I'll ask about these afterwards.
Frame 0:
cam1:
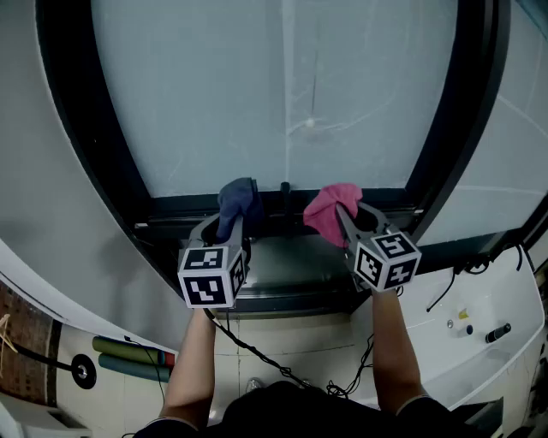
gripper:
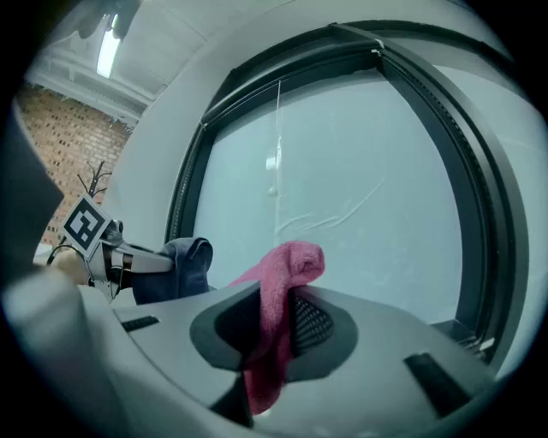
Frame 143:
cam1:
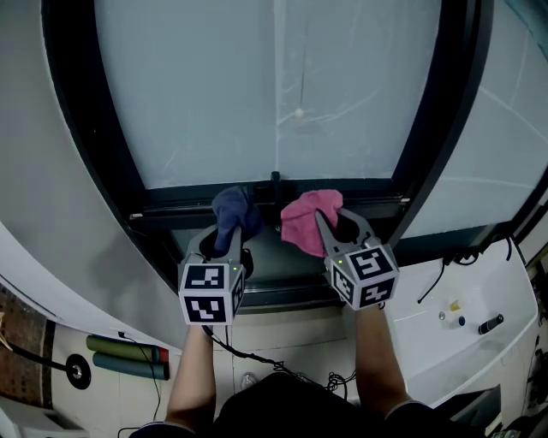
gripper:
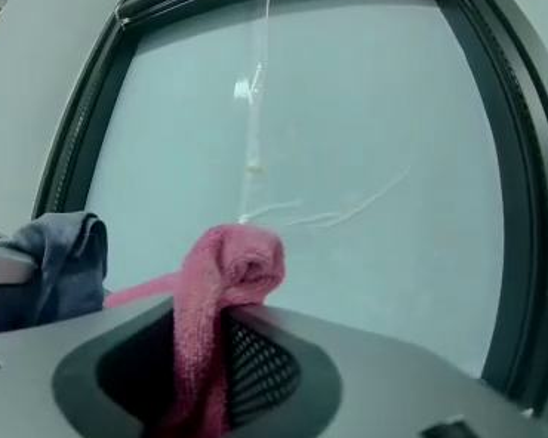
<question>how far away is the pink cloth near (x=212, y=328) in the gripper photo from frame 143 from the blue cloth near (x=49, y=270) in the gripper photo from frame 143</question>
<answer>approx. 154 mm</answer>
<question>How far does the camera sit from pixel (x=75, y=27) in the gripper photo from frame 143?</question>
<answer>approx. 312 mm</answer>
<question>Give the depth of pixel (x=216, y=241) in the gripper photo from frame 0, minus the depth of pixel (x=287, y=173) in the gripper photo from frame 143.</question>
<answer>67 mm</answer>
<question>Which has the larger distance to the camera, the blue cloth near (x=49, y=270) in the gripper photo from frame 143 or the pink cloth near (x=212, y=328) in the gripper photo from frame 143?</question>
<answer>the blue cloth</answer>
